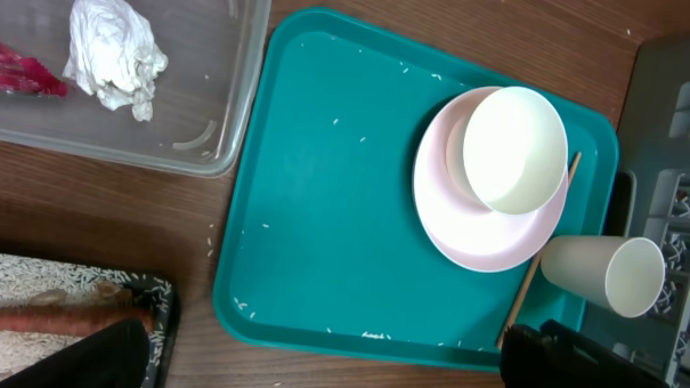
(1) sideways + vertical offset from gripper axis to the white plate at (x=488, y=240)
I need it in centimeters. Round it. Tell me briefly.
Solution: You'd move 17 centimeters right and 13 centimeters down.
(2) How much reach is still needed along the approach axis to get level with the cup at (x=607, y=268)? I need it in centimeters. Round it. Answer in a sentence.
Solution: Along the tool axis, the cup at (x=607, y=268) sits beyond the tool tip by 21 centimeters.
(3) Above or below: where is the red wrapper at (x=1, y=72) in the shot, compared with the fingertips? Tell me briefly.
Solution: In the shot, the red wrapper at (x=1, y=72) is above the fingertips.
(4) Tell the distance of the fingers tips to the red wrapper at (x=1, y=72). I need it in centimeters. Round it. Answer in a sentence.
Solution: The red wrapper at (x=1, y=72) is located 29 centimeters from the end effector's fingertips.
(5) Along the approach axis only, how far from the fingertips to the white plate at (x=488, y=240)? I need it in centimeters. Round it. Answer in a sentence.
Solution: Along the tool axis, the white plate at (x=488, y=240) sits beyond the tool tip by 27 centimeters.
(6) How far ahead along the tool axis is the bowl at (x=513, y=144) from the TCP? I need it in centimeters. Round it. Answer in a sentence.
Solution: Ignoring sideways offset, the bowl at (x=513, y=144) is ahead of the fingertips along the approach axis by 31 centimeters.
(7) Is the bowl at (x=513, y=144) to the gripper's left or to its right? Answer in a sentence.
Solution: Relative to the end effector, the bowl at (x=513, y=144) falls on the right.
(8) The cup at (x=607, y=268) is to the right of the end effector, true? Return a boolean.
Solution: True
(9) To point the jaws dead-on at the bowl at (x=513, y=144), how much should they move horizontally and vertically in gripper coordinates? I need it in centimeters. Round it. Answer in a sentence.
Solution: It's 20 centimeters right and 4 centimeters down in the gripper's frame.
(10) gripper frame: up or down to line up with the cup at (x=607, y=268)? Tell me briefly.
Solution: Go down.
